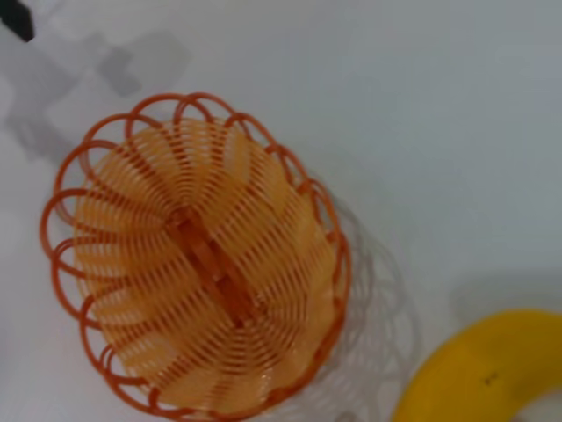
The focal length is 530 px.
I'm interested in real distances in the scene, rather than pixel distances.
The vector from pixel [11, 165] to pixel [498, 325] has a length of 31.3 cm.
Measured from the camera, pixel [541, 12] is 31.4 cm away.
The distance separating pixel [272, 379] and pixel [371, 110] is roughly 16.2 cm.
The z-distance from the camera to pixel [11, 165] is 35.8 cm.
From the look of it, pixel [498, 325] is 22.0 cm from the camera.
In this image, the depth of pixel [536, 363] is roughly 21.2 cm.
